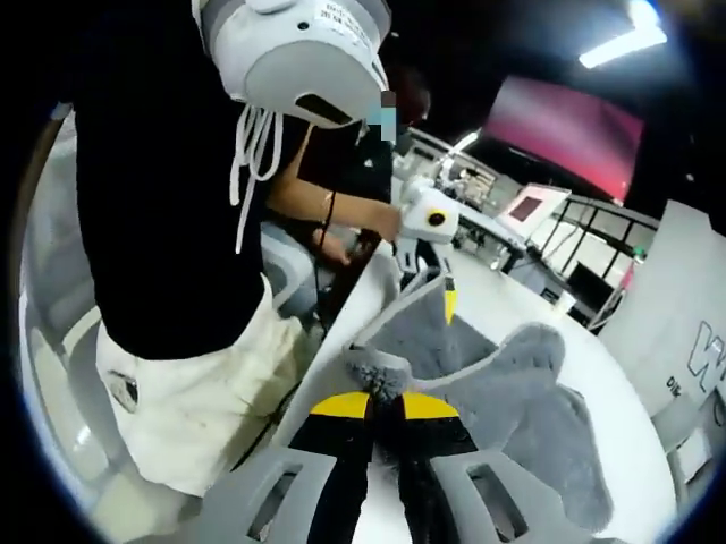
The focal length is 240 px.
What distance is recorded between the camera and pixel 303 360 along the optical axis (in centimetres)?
35.6

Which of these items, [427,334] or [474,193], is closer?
[427,334]

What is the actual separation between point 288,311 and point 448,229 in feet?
1.106

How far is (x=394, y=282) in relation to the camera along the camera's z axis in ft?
1.166

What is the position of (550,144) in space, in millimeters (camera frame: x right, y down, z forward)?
(583, -466, 541)

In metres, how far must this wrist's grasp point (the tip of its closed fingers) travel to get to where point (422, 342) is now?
0.104

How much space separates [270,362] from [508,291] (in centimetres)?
62.7

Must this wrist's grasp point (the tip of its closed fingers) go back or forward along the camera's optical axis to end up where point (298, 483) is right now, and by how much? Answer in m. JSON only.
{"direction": "back", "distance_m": 0.084}

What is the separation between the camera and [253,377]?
0.870 feet

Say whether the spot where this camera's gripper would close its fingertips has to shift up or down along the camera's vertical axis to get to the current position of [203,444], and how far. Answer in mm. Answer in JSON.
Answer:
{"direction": "down", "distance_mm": 118}

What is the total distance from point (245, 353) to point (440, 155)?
500.7 centimetres

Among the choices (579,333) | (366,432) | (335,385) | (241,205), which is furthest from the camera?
(579,333)

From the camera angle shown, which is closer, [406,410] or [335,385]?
[406,410]

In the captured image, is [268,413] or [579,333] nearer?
[268,413]

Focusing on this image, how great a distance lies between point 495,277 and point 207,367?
0.752m

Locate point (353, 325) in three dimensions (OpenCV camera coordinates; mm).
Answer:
(-23, 43, 240)

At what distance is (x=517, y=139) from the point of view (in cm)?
64.0

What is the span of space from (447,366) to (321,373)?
12.2 centimetres

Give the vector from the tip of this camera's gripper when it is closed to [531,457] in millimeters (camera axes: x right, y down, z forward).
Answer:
(125, 98, 8)

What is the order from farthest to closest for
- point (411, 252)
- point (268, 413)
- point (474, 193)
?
point (474, 193)
point (411, 252)
point (268, 413)

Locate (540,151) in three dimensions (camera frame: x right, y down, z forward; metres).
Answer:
(0.554, -0.447, 0.578)

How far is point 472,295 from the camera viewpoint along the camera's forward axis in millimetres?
457

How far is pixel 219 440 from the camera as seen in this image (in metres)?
0.182

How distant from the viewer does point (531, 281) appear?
2.079m

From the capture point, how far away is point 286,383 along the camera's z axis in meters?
0.308

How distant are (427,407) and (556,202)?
30.68 inches

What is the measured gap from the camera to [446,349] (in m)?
0.233
